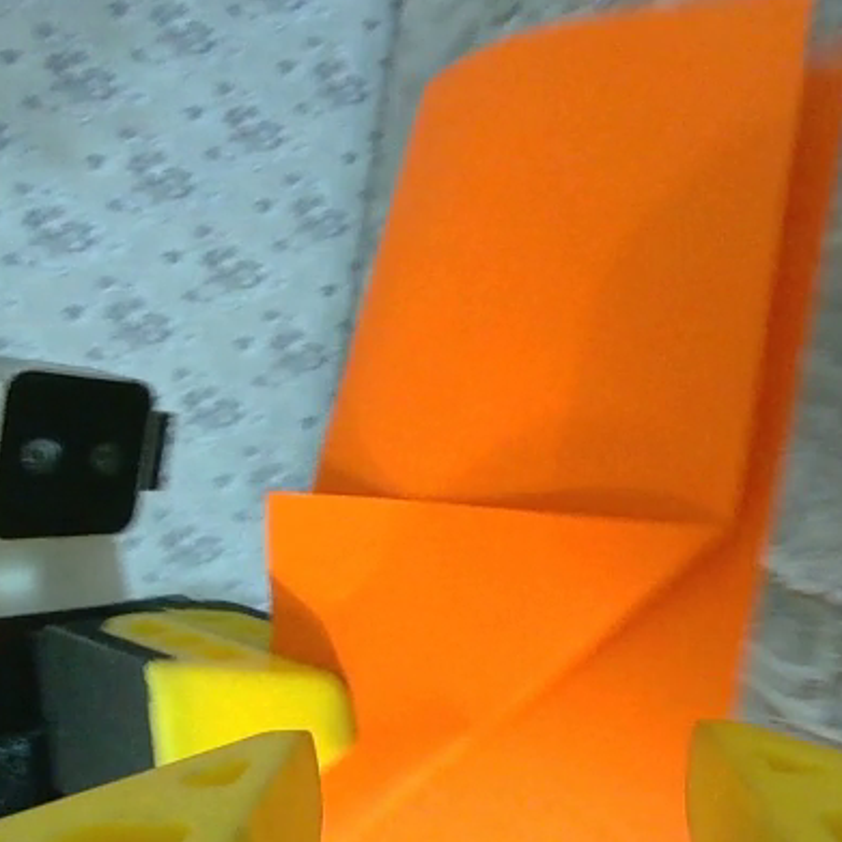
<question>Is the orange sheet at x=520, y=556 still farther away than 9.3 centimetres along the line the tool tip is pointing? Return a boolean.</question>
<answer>false</answer>
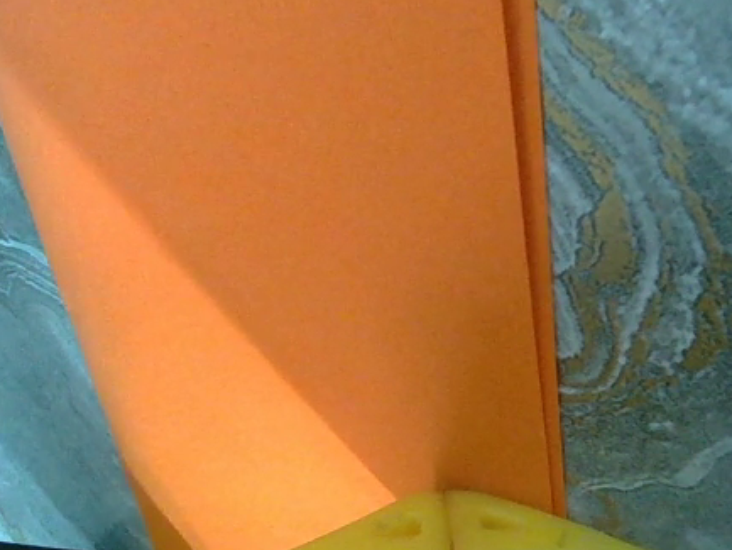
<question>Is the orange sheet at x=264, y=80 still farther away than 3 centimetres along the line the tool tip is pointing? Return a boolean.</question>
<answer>false</answer>
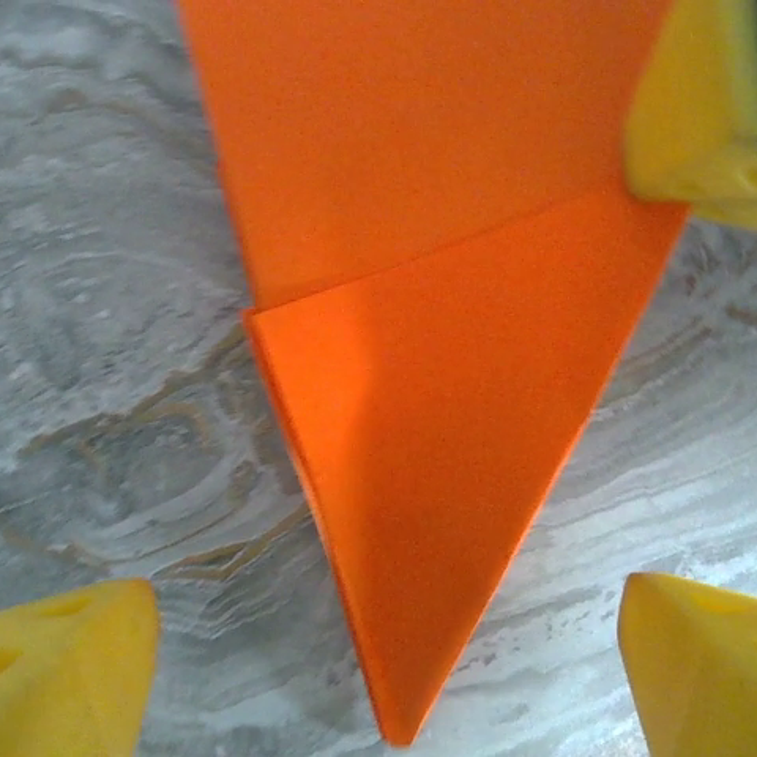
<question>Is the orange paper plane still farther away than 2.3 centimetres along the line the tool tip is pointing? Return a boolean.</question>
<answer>true</answer>
